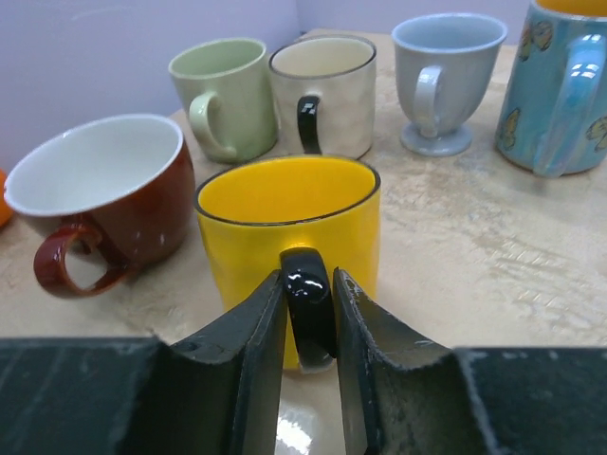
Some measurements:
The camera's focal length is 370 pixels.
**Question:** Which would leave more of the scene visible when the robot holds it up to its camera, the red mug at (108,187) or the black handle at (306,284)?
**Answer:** the black handle

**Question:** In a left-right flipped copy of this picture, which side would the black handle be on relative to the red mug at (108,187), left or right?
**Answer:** left

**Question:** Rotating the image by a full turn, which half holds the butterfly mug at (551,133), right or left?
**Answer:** right

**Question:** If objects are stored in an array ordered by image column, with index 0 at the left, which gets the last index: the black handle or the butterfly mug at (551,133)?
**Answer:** the butterfly mug

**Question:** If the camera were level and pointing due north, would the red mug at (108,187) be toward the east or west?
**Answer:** west

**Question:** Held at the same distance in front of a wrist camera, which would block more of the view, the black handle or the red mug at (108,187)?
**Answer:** the red mug

